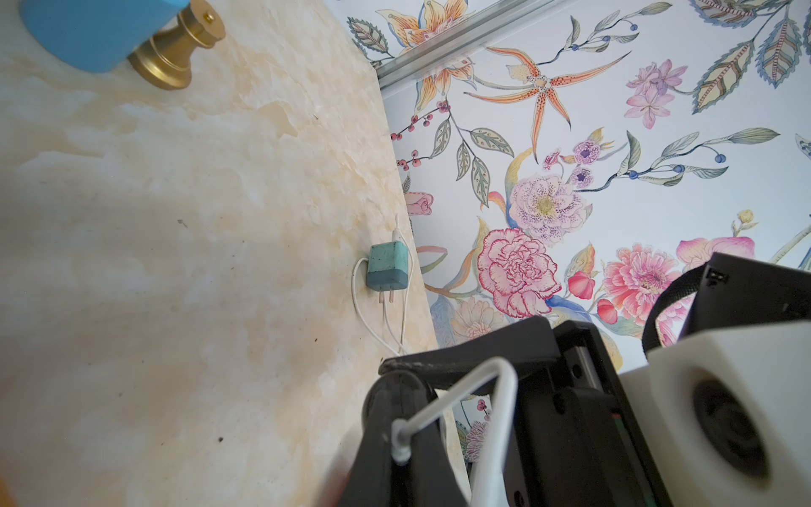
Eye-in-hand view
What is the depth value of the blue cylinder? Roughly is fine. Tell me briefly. Maybe 11 cm.
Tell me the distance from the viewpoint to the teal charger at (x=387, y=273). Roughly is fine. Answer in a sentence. The teal charger at (x=387, y=273) sits about 30 cm away.
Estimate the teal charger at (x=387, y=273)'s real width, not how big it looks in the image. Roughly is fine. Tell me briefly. Roughly 4 cm.
